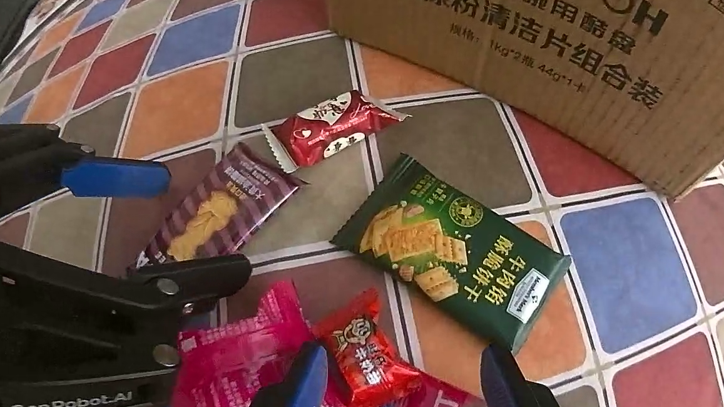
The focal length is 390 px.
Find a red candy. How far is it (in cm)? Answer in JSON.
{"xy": [370, 359], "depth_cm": 12.6}
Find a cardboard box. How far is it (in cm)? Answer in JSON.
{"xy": [554, 3], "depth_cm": 12.5}
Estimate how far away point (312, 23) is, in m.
0.22
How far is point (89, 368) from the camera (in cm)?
6.5
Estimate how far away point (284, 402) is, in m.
0.09
